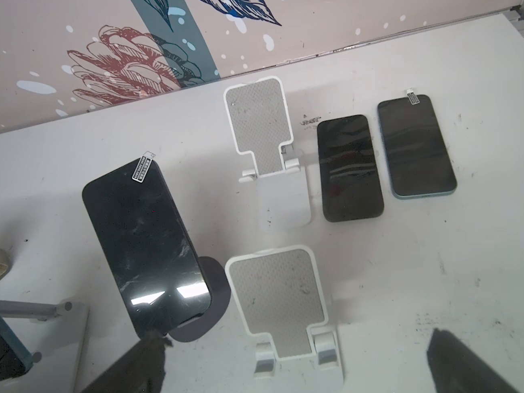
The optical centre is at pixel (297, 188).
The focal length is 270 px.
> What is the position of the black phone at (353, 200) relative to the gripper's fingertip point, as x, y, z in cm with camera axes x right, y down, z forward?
(6.6, -3.7, 23.1)
